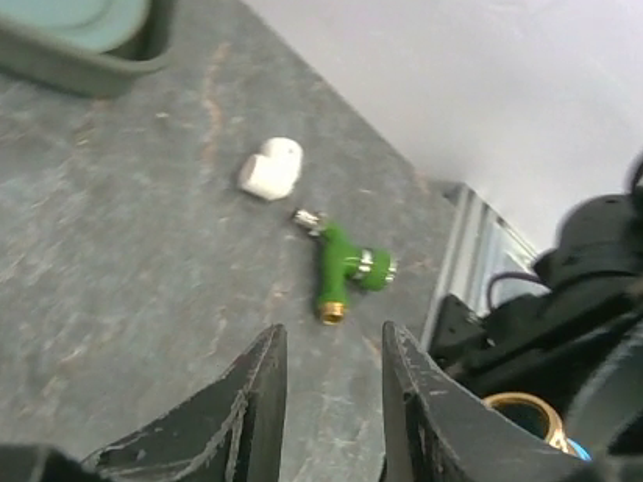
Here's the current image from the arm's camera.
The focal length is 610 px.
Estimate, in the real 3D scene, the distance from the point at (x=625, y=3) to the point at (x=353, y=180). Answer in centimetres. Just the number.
33.6

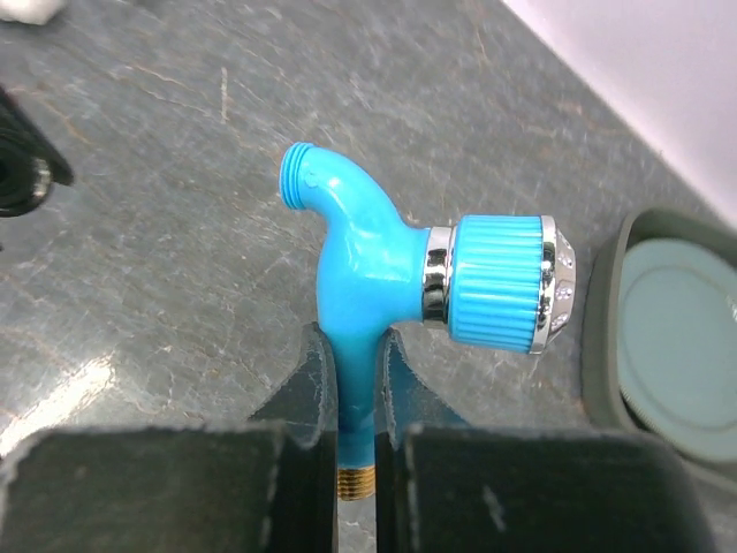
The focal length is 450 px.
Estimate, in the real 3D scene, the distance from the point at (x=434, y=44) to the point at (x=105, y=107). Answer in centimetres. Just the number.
36.2

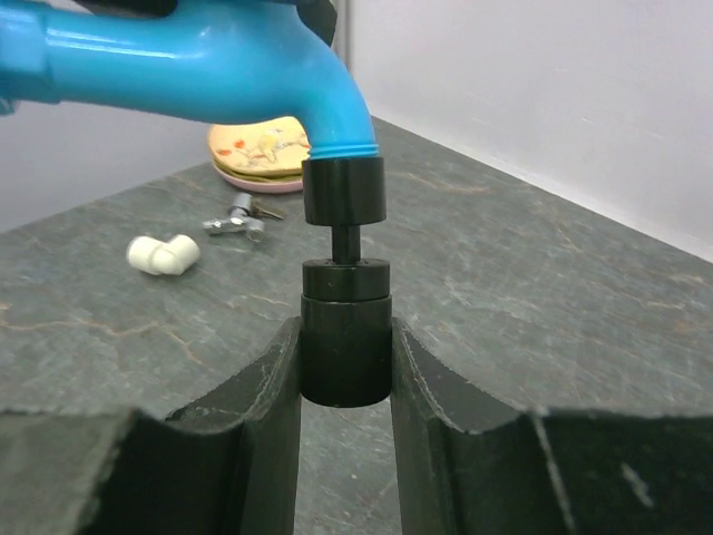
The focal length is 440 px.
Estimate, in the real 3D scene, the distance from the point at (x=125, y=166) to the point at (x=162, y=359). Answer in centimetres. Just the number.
40.6

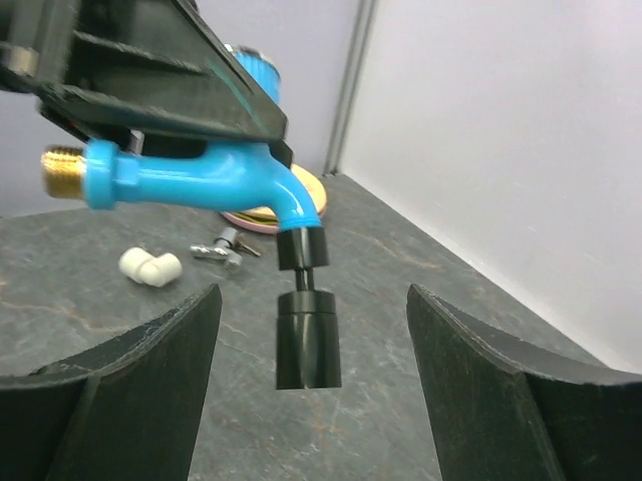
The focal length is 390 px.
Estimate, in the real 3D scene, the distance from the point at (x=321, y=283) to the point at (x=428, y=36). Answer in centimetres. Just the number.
48.3

